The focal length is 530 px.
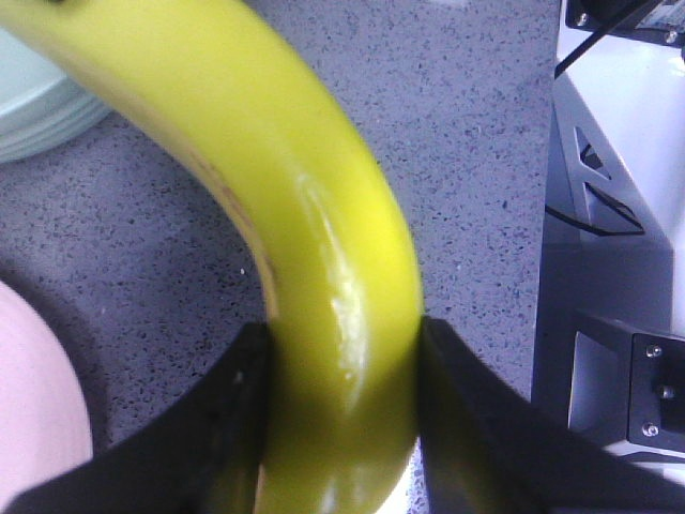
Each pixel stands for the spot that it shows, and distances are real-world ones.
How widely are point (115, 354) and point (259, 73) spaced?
0.193 metres

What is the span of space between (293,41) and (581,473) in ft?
0.881

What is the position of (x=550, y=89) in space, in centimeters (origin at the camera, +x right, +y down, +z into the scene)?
(11.5, -8.1, 29.4)

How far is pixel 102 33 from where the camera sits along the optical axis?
0.098 metres

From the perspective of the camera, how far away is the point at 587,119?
448 millimetres

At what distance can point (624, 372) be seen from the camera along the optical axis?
1.226ft

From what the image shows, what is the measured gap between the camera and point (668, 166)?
46.1 cm

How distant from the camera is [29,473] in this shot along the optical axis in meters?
0.229

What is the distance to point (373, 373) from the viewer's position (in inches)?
3.49

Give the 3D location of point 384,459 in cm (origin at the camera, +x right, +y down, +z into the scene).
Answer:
(0.5, 2.6, 6.2)

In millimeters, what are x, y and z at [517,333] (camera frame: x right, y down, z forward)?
(87, 49, 263)

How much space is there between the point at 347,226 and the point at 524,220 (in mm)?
200

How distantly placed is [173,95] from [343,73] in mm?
200

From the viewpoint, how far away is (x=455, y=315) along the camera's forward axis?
0.263 meters

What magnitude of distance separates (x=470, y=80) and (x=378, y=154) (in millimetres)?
68

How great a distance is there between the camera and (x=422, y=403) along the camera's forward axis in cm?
7.9

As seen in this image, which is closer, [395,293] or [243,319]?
[395,293]

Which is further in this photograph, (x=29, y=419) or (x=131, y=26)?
(x=29, y=419)

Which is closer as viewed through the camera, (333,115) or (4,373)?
(333,115)

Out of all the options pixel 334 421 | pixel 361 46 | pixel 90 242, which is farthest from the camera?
pixel 361 46

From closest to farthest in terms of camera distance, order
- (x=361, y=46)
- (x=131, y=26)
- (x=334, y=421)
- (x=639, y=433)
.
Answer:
(x=334, y=421) < (x=131, y=26) < (x=361, y=46) < (x=639, y=433)

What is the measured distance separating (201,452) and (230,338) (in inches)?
7.34

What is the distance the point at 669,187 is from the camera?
1.532ft
